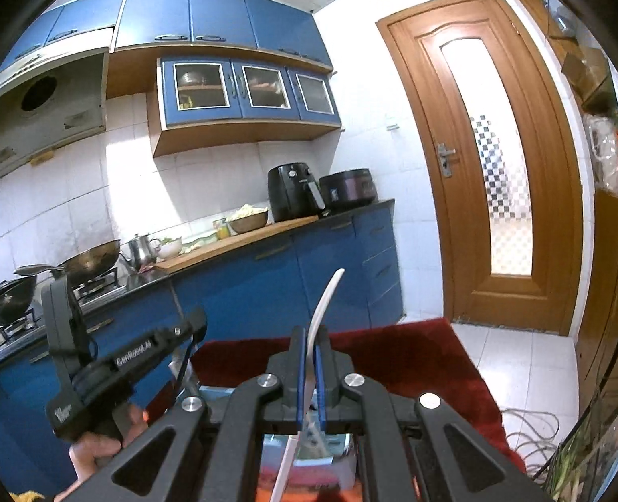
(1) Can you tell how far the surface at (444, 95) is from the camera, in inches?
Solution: I'd estimate 37.3 in.
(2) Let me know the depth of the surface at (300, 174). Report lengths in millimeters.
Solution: Maybe 1172 mm.
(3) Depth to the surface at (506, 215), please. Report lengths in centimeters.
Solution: Looks like 93.5 cm.
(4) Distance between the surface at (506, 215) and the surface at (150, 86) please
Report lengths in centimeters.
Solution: That's roughly 187.4 cm.
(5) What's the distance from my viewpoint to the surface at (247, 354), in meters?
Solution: 0.475 m.
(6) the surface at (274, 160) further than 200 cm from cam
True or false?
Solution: False
